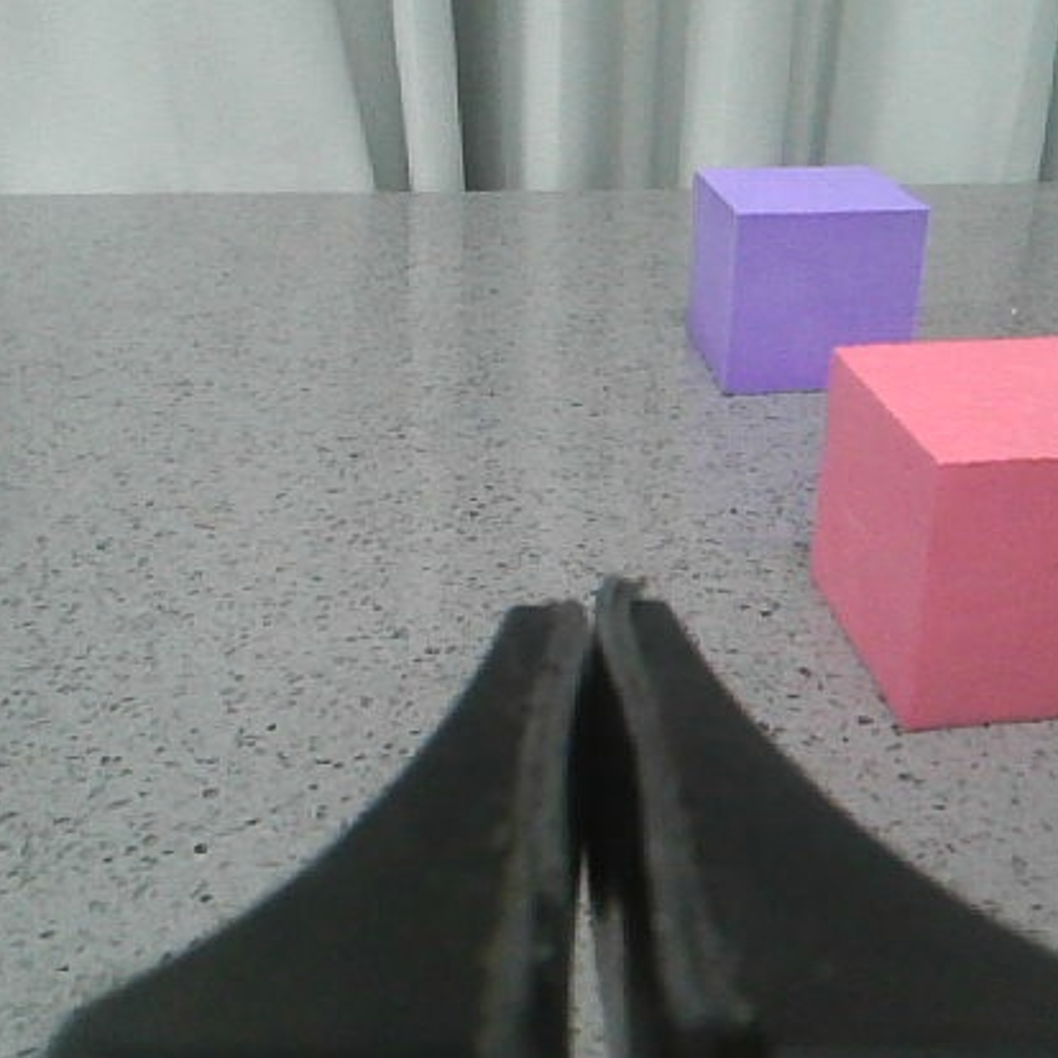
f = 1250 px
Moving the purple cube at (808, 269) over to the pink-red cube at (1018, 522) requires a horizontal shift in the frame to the right.
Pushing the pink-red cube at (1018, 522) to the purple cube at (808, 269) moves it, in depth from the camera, farther
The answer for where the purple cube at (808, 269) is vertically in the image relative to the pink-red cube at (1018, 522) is up.
